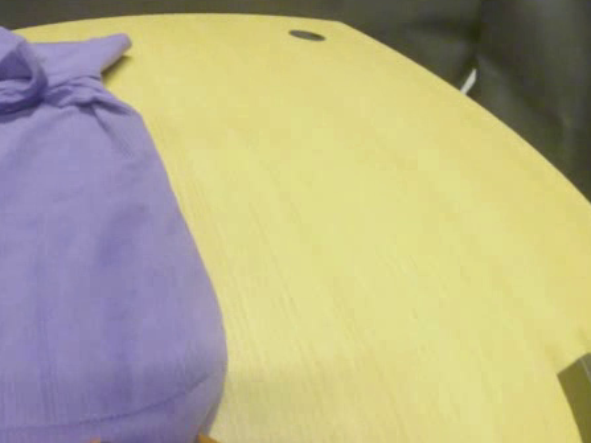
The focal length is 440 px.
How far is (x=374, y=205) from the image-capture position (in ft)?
0.882

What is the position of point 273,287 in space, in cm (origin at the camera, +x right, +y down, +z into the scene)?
(-1.0, 3.5, 19.8)

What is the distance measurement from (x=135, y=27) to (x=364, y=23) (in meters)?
0.415

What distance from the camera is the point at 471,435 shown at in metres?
0.160

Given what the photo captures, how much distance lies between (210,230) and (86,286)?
0.248 feet

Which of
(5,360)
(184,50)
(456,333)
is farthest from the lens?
(184,50)

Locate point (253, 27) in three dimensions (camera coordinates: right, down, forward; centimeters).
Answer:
(-3.7, -33.0, 58.1)

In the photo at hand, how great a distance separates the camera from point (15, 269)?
0.161 meters

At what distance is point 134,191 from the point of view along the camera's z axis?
22.0cm

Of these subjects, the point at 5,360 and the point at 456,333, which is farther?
the point at 456,333

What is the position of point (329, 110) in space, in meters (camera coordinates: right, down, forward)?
(0.036, -0.110, 0.369)

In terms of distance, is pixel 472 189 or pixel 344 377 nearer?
pixel 344 377

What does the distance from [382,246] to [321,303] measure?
0.205 ft

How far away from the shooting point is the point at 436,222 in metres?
0.271

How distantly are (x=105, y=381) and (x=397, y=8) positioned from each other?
0.803 m

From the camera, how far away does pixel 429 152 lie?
1.139ft

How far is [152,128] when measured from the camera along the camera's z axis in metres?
0.292

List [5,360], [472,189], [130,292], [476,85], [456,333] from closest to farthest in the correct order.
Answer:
[5,360] < [130,292] < [456,333] < [472,189] < [476,85]

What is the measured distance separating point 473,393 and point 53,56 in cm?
45.6

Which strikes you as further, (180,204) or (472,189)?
(472,189)

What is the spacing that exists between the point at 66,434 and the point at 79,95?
0.272 m

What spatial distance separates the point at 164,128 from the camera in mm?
296

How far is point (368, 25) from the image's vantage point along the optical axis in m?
0.718
